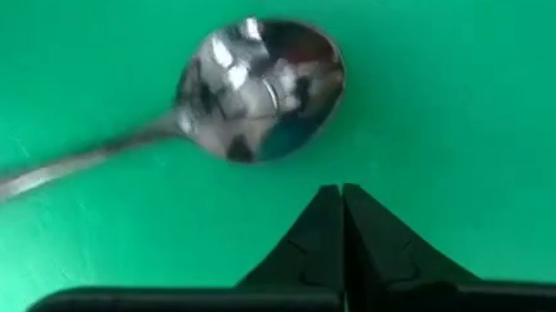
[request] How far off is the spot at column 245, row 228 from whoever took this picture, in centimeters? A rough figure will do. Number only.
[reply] 14
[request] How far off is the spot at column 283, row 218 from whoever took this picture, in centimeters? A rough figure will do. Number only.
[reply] 14
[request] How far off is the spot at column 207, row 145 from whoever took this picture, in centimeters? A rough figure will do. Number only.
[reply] 13
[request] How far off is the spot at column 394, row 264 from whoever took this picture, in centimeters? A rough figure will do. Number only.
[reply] 7
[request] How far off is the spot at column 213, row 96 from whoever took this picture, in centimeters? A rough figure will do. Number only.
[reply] 12
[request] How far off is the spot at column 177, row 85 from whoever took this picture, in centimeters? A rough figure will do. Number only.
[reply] 13
